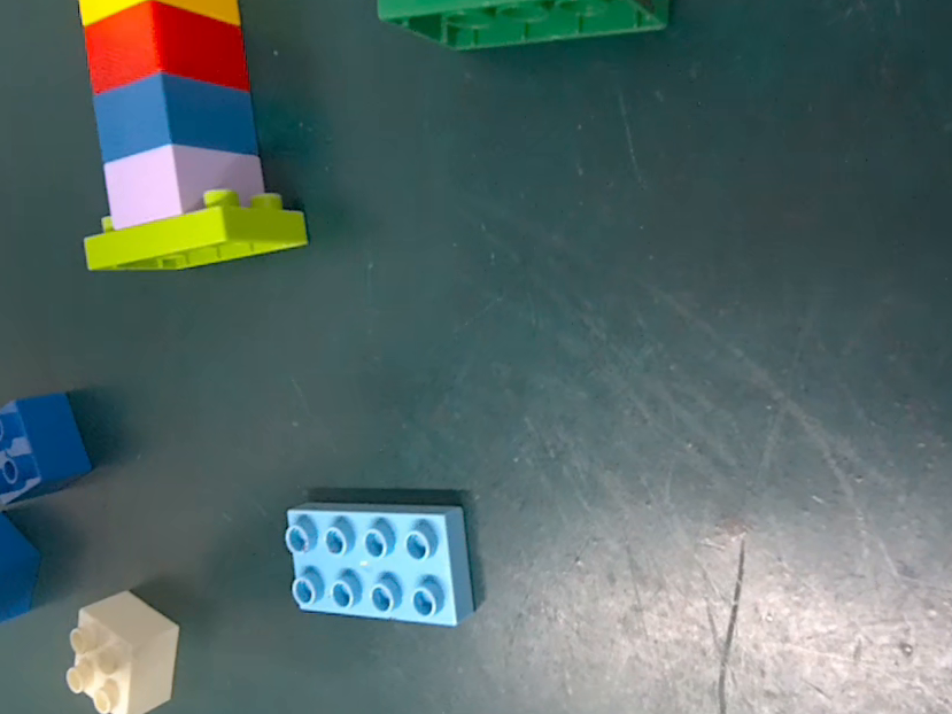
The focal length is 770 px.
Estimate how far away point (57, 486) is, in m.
0.319
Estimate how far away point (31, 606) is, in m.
0.346
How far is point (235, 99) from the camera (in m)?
0.245
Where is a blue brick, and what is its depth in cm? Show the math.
Position in the image: (382, 565)
Opposite edges: (378, 510), (378, 619)
Apparent size = 619 - 510 = 109 px
Real size ≈ 3.2 cm
Depth = focal length * real size / apparent size = 770 * 3.2 / 109 = 22.6 cm
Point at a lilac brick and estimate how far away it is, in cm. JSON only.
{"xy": [153, 183], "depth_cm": 22.9}
